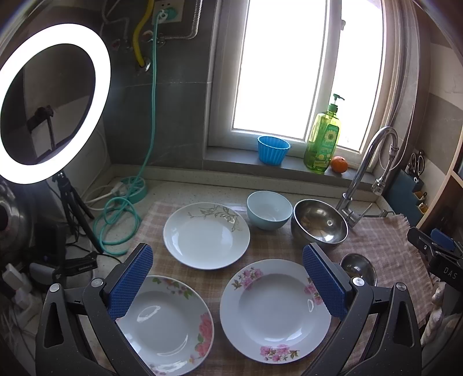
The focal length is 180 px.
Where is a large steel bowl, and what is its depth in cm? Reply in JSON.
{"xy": [315, 222], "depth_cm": 38.9}
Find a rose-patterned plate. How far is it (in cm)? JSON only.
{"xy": [275, 318], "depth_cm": 24.4}
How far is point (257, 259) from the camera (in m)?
0.35
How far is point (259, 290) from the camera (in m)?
0.28
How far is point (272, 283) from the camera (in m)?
0.29
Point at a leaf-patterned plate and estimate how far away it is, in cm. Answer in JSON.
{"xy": [206, 235], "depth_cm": 38.6}
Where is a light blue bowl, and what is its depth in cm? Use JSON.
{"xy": [272, 148], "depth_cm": 52.5}
